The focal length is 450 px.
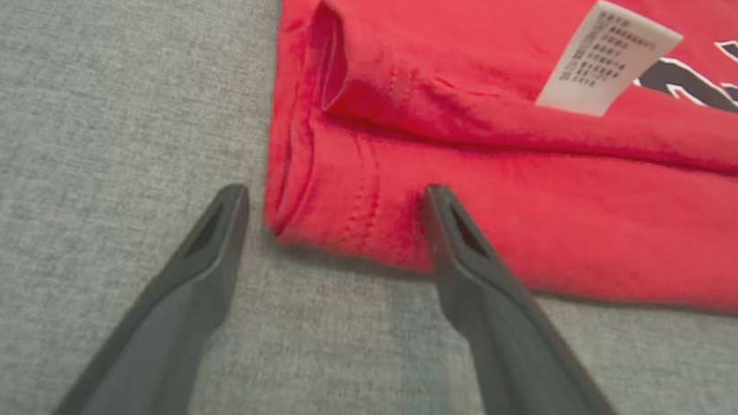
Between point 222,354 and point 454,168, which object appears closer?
point 222,354

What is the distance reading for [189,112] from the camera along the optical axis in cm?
11.4

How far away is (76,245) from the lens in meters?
0.089

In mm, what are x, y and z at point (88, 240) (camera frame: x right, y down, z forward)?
(-61, 7, 91)

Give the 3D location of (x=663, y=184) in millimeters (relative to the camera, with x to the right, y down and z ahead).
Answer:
(92, -8, 145)

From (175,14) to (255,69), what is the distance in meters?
0.033

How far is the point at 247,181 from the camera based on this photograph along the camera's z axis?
0.361 ft

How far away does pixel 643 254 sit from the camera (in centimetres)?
12.8

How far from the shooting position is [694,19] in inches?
9.07

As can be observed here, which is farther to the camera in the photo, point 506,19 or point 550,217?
point 506,19

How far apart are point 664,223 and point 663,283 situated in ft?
0.068

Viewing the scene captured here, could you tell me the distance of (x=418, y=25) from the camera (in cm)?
16.1

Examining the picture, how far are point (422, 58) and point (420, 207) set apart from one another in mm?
46

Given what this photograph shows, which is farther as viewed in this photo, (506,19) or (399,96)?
(506,19)

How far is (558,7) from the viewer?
0.200 metres

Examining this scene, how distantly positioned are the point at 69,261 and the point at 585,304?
12.7 centimetres

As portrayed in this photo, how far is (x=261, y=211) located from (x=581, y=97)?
0.330 ft

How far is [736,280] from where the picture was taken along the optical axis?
0.135 m

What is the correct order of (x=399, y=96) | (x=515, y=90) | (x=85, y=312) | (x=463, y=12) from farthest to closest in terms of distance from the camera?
(x=463, y=12), (x=515, y=90), (x=399, y=96), (x=85, y=312)

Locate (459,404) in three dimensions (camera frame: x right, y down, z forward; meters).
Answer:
(0.020, 0.043, 0.101)

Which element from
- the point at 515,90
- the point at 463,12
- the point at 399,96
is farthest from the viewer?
the point at 463,12

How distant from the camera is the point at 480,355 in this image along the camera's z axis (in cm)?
7.9

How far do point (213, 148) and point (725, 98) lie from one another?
0.709 feet
